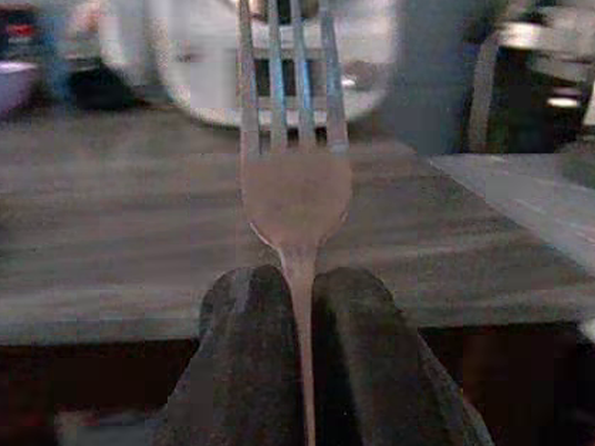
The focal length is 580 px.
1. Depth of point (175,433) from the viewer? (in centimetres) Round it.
6 centimetres
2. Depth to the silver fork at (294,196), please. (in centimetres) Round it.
11 centimetres
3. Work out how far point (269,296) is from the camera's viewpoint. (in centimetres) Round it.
8 centimetres
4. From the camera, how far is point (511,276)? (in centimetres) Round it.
34 centimetres
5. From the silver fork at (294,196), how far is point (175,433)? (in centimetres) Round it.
6 centimetres
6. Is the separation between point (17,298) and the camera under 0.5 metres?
Yep
